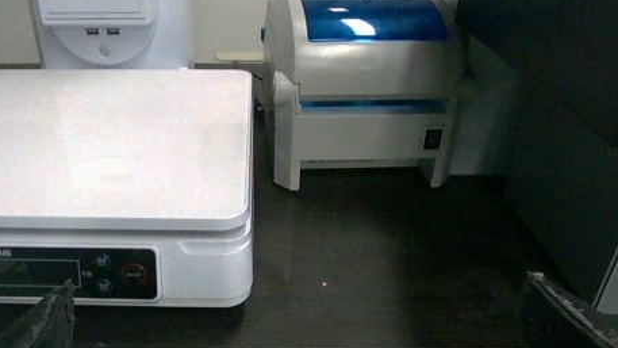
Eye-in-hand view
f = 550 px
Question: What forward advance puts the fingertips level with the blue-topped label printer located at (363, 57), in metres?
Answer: 0.393 metres

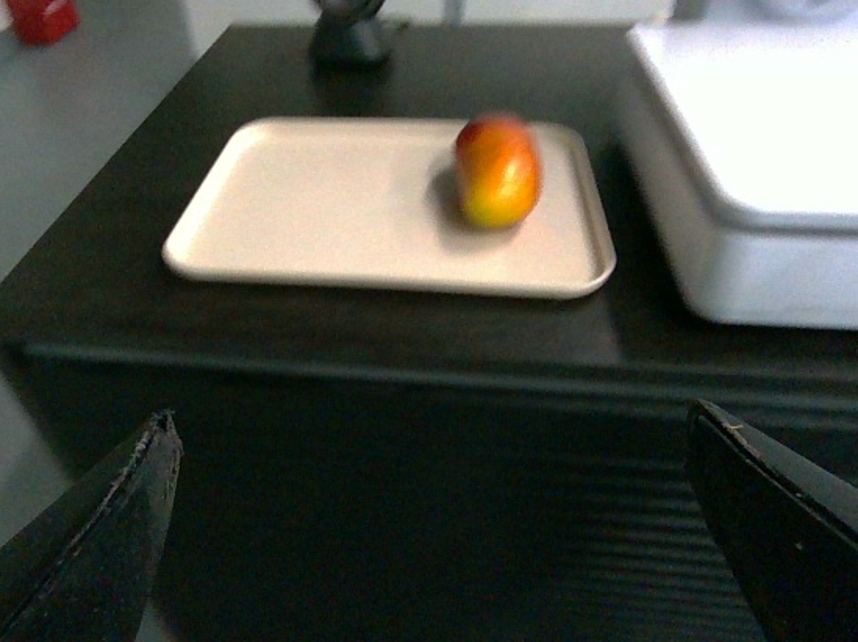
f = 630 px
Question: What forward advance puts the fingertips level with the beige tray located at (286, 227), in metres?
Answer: 0.350 metres

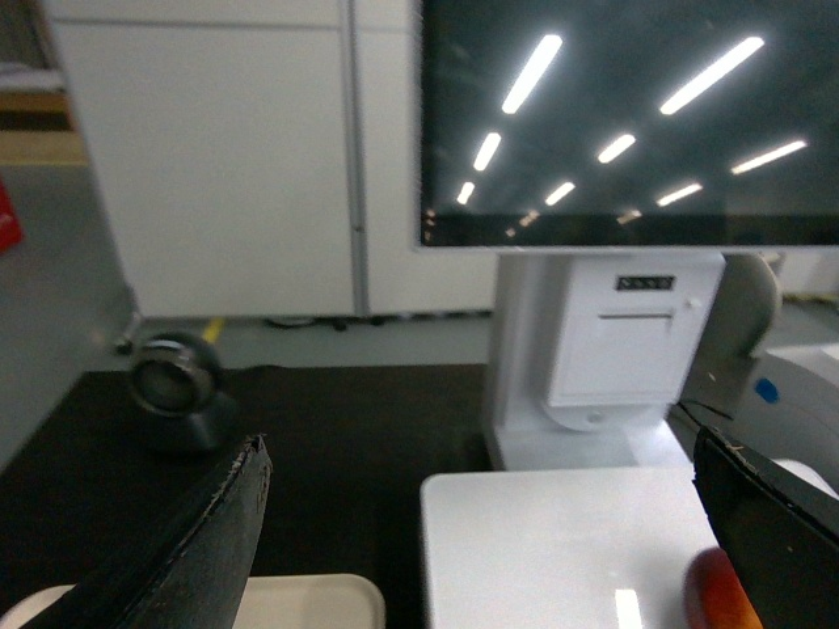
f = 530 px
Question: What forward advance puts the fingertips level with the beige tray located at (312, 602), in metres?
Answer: 0.179 metres

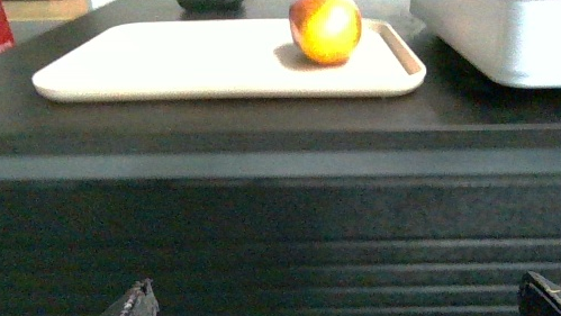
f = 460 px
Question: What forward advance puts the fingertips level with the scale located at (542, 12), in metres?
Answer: 0.205 metres

